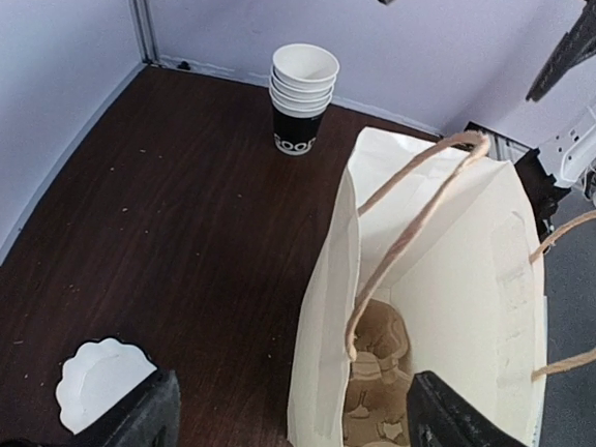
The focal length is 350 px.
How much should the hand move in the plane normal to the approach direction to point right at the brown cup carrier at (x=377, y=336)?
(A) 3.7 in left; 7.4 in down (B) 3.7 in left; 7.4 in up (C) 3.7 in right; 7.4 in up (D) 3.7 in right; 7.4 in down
D
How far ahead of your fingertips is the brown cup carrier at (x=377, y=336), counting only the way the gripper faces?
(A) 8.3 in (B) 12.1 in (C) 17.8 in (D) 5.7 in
A
